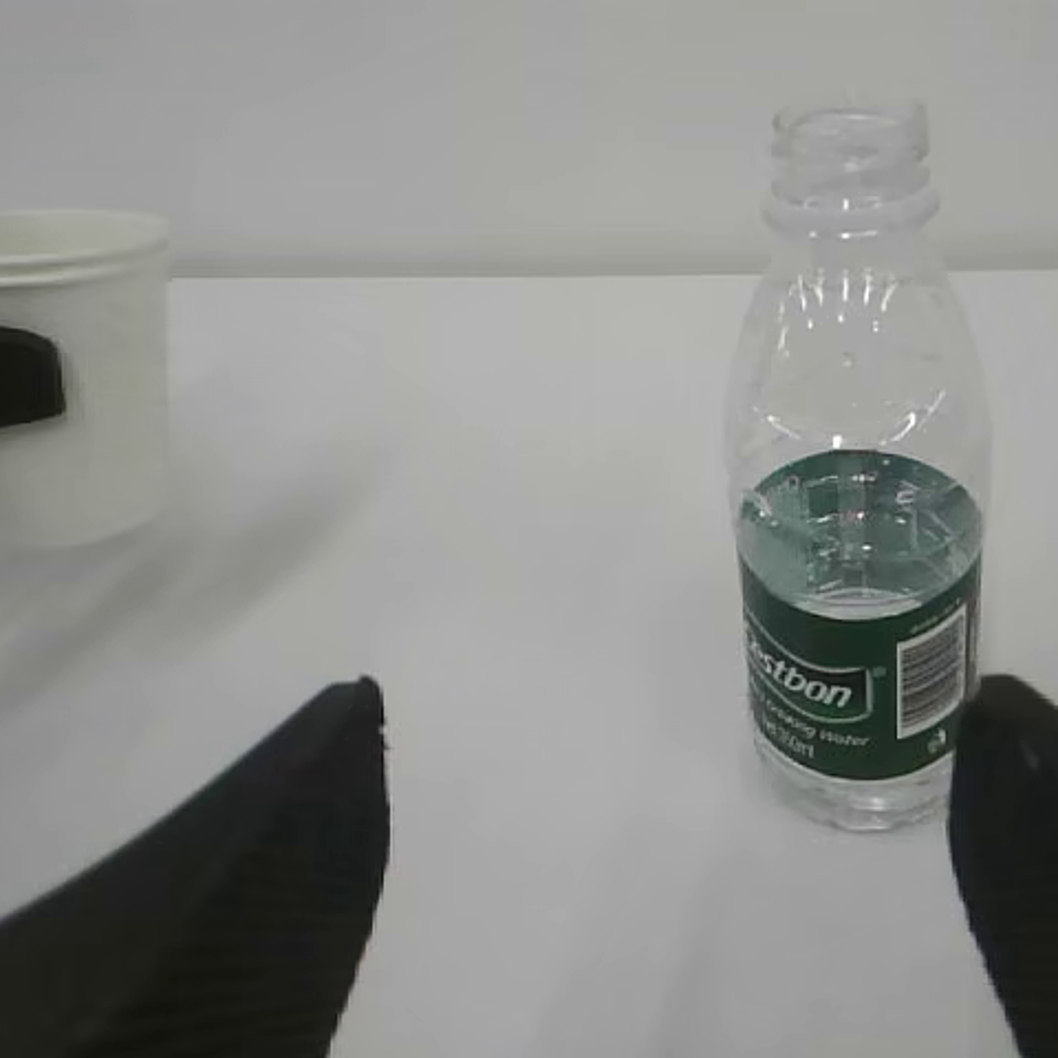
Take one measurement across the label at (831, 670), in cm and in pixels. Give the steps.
Physical span ≈ 5.5 cm
Opposite edges: (748, 670), (975, 670)
Span in pixels = 975 - 748 = 227 px
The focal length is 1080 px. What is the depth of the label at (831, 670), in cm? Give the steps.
Depth = focal length × physical span / span in pixels = 1080 × 5.5 / 227 = 26.2 cm
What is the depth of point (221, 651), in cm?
36.6
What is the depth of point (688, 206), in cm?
55.2
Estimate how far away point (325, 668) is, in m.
0.354
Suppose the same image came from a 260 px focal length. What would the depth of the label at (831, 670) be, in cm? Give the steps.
Depth = focal length × physical span / span in pixels = 260 × 5.5 / 227 = 6.3 cm
